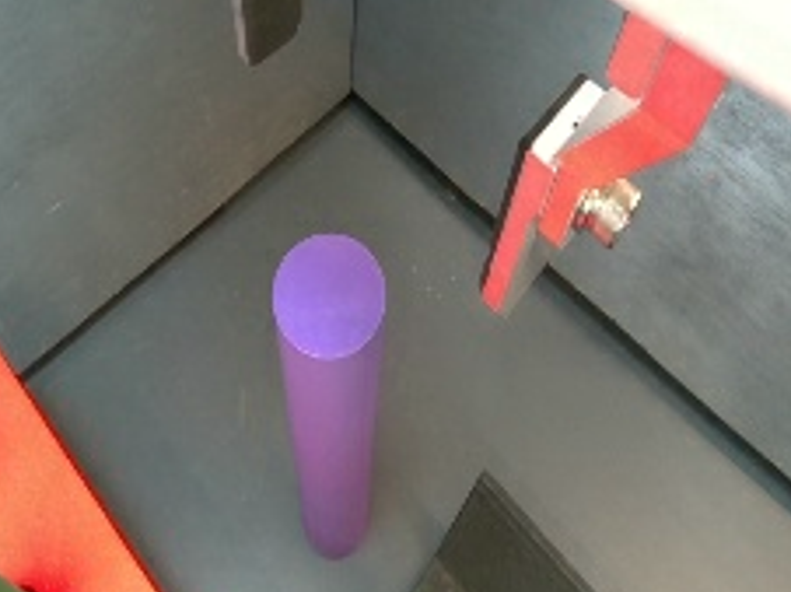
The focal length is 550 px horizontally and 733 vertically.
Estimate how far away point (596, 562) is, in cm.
26.6
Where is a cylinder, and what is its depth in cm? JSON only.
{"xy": [330, 296], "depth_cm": 15.6}
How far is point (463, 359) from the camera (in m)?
0.317
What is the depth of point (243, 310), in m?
0.332
